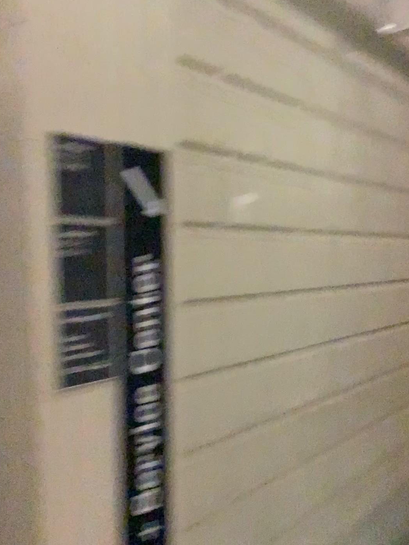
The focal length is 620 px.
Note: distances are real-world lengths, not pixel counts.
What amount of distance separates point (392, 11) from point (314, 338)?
5.99 feet

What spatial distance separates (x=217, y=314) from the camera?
2.35m

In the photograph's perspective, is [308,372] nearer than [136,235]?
No

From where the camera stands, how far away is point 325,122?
119 inches

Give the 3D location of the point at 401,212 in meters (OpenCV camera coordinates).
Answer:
(1.19, -0.36, 3.78)

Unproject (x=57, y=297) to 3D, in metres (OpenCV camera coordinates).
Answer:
(-0.37, 0.06, 1.57)

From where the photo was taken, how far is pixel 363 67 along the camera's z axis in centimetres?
331

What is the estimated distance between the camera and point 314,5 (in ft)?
9.36

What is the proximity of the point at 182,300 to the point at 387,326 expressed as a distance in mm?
1900

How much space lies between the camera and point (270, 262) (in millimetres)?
2640

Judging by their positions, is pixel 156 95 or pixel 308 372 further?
pixel 308 372

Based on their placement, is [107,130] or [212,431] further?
[212,431]

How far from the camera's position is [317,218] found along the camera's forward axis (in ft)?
9.71

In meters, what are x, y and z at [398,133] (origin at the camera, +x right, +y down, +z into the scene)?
(1.14, -0.81, 3.70)

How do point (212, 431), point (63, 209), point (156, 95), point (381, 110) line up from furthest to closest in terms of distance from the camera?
point (381, 110)
point (212, 431)
point (156, 95)
point (63, 209)

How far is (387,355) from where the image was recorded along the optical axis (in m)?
3.69

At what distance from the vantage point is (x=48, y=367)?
1538mm

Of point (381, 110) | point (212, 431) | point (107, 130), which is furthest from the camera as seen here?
point (381, 110)

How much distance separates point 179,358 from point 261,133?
1.02 meters

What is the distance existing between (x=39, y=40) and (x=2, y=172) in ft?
1.07

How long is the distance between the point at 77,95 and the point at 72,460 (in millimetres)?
940

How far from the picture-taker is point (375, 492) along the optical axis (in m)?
3.66

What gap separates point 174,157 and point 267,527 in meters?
1.69
